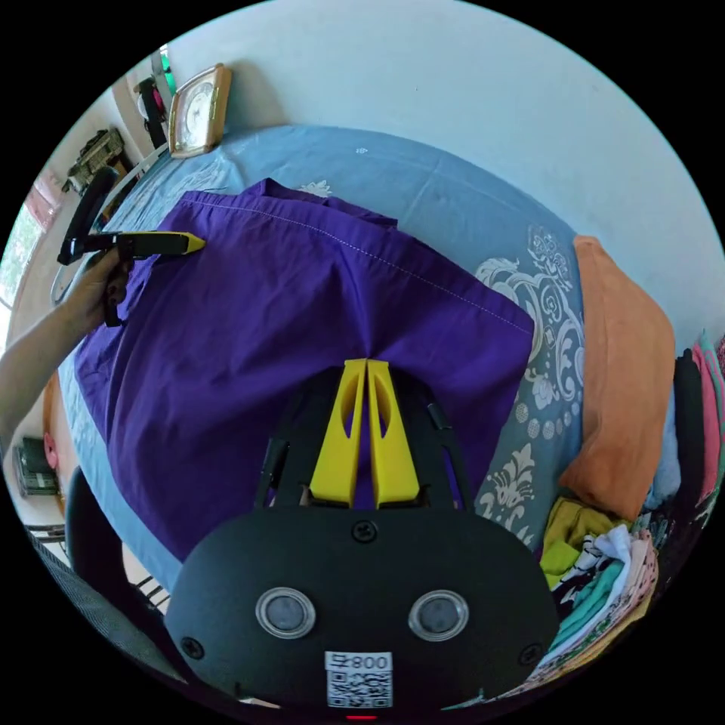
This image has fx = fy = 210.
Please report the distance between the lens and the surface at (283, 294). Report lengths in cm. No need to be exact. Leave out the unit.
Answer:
22
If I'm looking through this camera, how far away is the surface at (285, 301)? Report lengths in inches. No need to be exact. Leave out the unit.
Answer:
8
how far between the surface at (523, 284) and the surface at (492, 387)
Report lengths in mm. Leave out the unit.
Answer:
206
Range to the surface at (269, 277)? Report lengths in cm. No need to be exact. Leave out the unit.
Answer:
22
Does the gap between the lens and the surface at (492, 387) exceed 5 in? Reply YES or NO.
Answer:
YES
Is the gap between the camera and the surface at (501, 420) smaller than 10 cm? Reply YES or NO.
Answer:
NO
